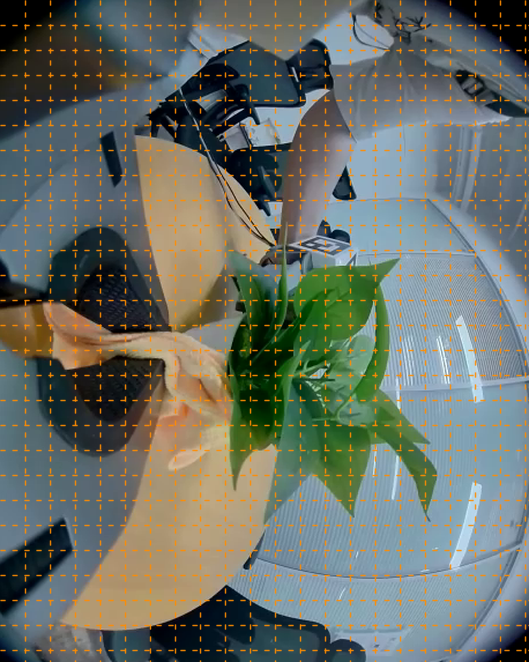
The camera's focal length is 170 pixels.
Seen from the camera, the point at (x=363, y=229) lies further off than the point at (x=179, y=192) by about 1270 mm.
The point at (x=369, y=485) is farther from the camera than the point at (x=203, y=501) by 428 mm.
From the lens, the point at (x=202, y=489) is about 199 mm away.
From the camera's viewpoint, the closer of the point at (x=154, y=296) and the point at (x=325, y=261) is the point at (x=154, y=296).
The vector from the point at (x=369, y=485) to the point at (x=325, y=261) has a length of 1062 mm.
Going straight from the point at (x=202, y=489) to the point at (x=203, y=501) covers 25 mm.
